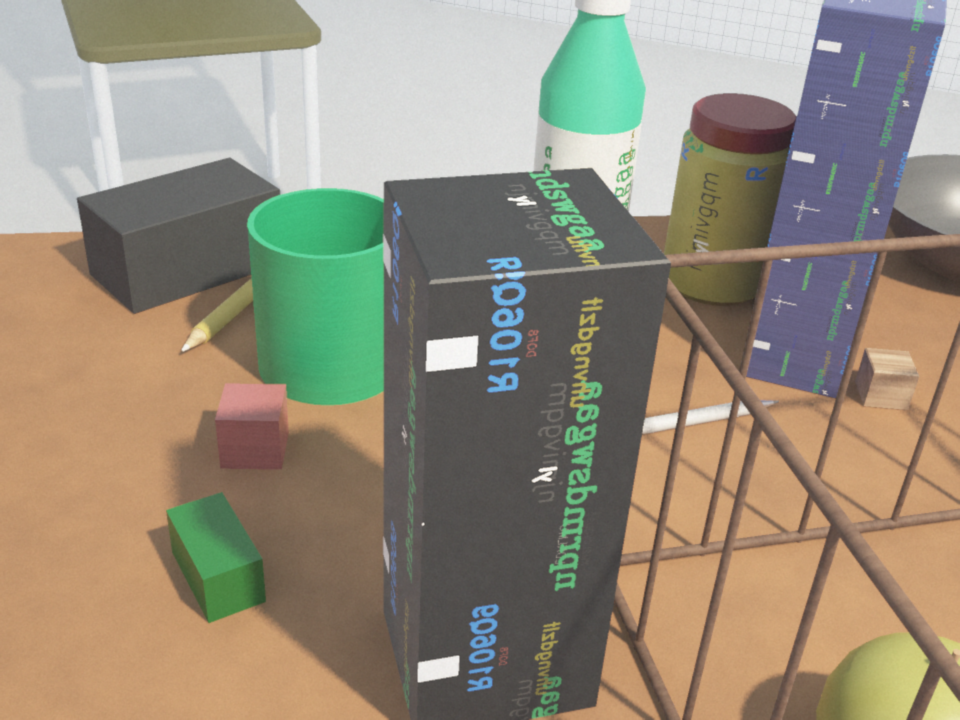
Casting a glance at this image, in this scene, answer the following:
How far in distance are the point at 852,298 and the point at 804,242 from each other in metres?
0.039

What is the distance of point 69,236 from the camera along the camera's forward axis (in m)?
0.703

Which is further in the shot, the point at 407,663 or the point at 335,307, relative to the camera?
the point at 335,307

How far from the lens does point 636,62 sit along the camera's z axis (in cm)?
60.1

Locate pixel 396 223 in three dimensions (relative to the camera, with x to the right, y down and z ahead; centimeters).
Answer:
(-2.5, -4.1, 32.7)

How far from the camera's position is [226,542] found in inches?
17.46

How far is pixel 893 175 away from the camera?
1.709 ft

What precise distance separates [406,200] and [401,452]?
0.086m

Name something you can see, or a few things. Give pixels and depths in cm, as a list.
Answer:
- block (216, 557): 43.6 cm

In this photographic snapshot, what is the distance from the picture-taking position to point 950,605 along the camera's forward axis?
0.469 m

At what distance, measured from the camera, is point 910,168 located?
2.497 feet

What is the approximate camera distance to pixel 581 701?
41.0 centimetres

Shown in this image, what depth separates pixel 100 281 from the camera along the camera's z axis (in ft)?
2.141

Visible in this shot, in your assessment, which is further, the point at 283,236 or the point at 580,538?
the point at 283,236

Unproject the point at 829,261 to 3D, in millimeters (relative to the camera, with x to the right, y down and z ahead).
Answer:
(179, -50, 554)

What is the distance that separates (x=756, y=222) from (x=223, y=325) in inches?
12.36

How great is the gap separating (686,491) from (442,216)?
9.96 inches

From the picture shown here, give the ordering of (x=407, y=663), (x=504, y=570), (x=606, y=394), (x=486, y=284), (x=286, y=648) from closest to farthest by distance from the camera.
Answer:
(x=486, y=284), (x=606, y=394), (x=504, y=570), (x=407, y=663), (x=286, y=648)
